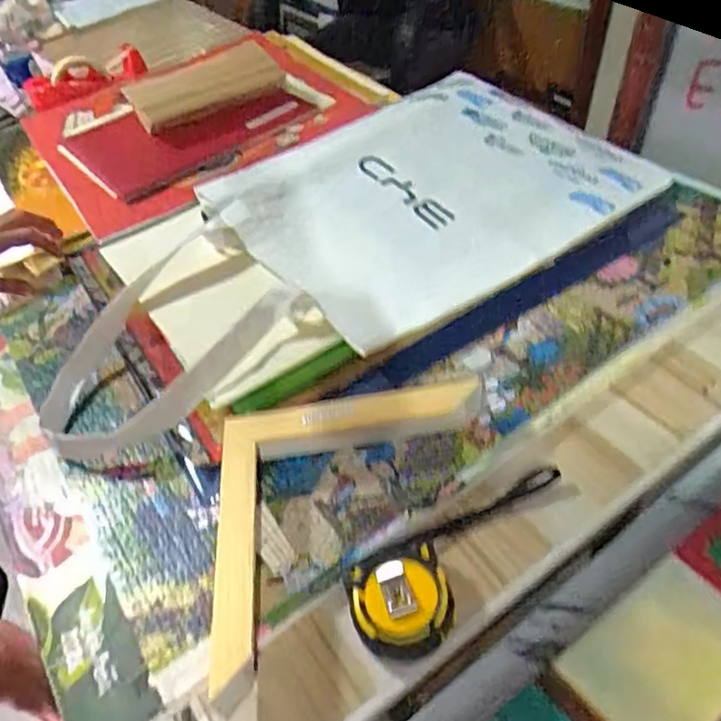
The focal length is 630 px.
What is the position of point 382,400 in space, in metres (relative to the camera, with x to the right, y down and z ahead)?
(0.017, 0.031, 0.483)

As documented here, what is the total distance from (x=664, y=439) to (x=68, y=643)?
47.2cm

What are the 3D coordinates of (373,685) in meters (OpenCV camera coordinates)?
(0.008, 0.206, 0.398)

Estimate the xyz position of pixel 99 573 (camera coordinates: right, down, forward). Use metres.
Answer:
(-0.197, 0.161, 0.472)

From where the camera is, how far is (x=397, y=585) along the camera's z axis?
1.330ft

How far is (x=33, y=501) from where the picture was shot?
1.697 feet

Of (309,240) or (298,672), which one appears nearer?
(298,672)

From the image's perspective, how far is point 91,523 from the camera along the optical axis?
497 millimetres

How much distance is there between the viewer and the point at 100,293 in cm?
69.1

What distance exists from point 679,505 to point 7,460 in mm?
592

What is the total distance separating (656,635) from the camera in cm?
43.4

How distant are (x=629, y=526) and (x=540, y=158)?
1.315ft

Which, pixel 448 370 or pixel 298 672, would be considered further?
pixel 448 370

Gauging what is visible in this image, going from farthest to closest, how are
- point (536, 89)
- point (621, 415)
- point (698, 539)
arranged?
point (536, 89) > point (621, 415) > point (698, 539)

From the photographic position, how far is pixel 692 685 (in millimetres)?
412

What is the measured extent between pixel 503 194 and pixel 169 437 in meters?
0.417

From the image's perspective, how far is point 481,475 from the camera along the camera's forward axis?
48.0cm

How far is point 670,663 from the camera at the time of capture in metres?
0.422

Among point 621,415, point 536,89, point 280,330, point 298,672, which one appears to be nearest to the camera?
point 298,672

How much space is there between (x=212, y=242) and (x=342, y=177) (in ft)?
0.545

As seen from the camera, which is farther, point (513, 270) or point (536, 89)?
point (536, 89)

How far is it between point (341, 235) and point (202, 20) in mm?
1092

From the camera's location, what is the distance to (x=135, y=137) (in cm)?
98.1
